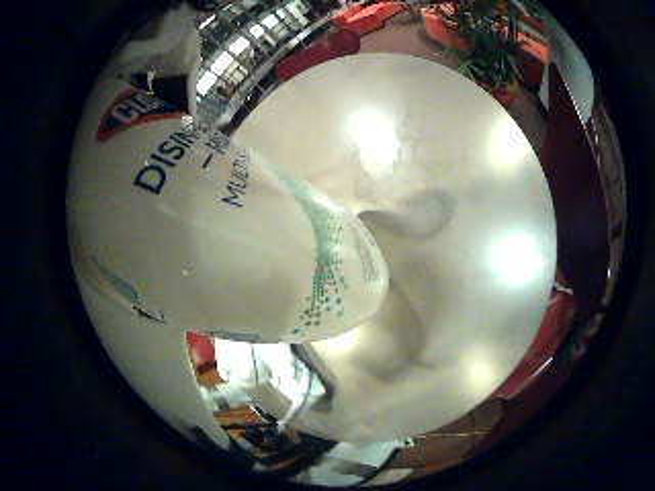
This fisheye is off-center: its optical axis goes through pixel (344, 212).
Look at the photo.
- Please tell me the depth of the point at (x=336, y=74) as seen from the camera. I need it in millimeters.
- 291 millimeters
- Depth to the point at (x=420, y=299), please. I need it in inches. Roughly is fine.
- 5 inches
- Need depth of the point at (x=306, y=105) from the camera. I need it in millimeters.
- 300 millimeters
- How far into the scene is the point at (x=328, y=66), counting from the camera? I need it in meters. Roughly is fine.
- 0.33 meters
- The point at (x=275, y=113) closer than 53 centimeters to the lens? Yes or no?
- yes
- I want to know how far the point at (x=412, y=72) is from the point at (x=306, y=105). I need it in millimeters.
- 228 millimeters
